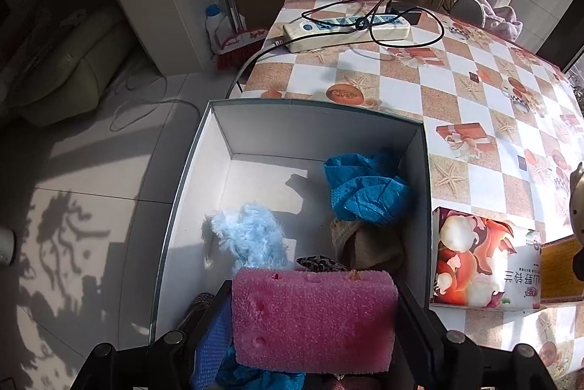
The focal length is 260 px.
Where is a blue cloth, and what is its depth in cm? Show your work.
Position in the image: (368, 191)
Opposite edges: (331, 193), (406, 184)
Size in pixels = sqrt((406 - 331)^2 + (193 - 184)^2) = 76 px
Actual size ≈ 6.5 cm
Distance from the camera = focal length * actual size / size in pixels = 260 * 6.5 / 76 = 22.2 cm
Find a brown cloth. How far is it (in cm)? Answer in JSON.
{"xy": [361, 245], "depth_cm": 23.1}
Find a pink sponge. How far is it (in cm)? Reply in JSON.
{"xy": [293, 320], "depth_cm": 9.9}
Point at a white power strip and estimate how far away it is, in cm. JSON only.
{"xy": [385, 31], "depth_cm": 35.3}
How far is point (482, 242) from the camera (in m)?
0.218
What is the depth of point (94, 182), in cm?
90.6
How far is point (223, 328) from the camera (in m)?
0.091
